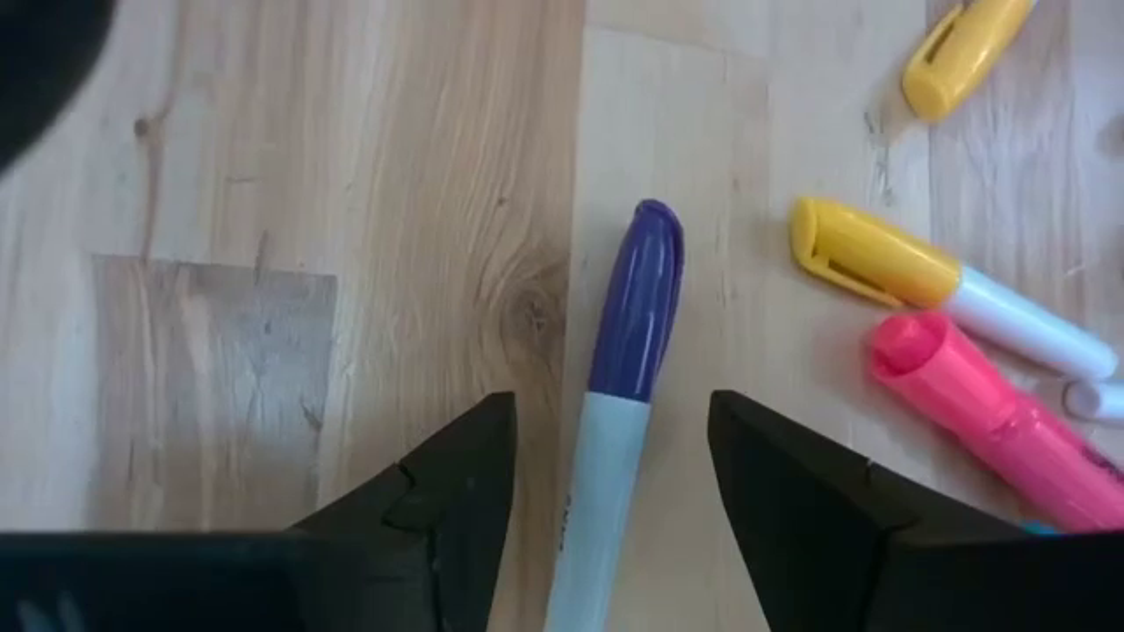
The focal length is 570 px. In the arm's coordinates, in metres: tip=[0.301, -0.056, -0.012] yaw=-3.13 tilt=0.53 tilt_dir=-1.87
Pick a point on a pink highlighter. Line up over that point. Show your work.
Pink highlighter: at (931, 366)
Going straight down, the gripper lands at: (618, 420)
Error right in the picture ≈ 0.062 m
Error up in the picture ≈ 0.010 m
Picture right, in the arm's axes = (cos(yaw), sin(yaw)) = (cos(-3.13), sin(-3.13)) = (-1.000, -0.012)
Picture up, in the arm's axes = (-sin(yaw), cos(yaw)) = (0.012, -1.000)
Move = error right · picture right + error up · picture up = 0.062 · (-1.000, -0.012) + 0.010 · (0.012, -1.000) = (-0.062, -0.011) m
Goal = tip + move = (0.301, -0.056) + (-0.062, -0.011) = (0.239, -0.067) m
Length of the move = √((-0.062)² + (-0.011)²) = 0.063 m
Lined up before the move (within 0.02 m)? 0.063 ≥ 0.02, so no
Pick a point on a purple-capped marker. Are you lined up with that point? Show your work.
Purple-capped marker: at (638, 315)
Going straight down, the gripper lands at: (618, 420)
Error right in the picture ≈ 0.001 m
Error up in the picture ≈ 0.019 m
Picture right, in the arm's axes = (cos(yaw), sin(yaw)) = (cos(-3.13), sin(-3.13)) = (-1.000, -0.012)
Picture up, in the arm's axes = (-sin(yaw), cos(yaw)) = (0.012, -1.000)
Move = error right · picture right + error up · picture up = 0.001 · (-1.000, -0.012) + 0.019 · (0.012, -1.000) = (-0.001, -0.019) m
Goal = tip + move = (0.301, -0.056) + (-0.001, -0.019) = (0.300, -0.075) m
Length of the move = √((-0.001)² + (-0.019)²) = 0.019 m
Lined up (within 0.02 m)? 0.019 < 0.02, so yes
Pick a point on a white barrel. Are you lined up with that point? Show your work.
White barrel: at (996, 315)
Going straight down, the gripper lands at: (618, 420)
Error right in the picture ≈ 0.085 m
Error up in the picture ≈ 0.022 m
Picture right, in the arm's axes = (cos(yaw), sin(yaw)) = (cos(-3.13), sin(-3.13)) = (-1.000, -0.012)
Picture up, in the arm's axes = (-sin(yaw), cos(yaw)) = (0.012, -1.000)
Move = error right · picture right + error up · picture up = 0.085 · (-1.000, -0.012) + 0.022 · (0.012, -1.000) = (-0.085, -0.023) m
Goal = tip + move = (0.301, -0.056) + (-0.085, -0.023) = (0.216, -0.079) m
Length of the move = √((-0.085)² + (-0.023)²) = 0.088 m
Lined up (within 0.02 m)? 0.088 ≥ 0.02, so no
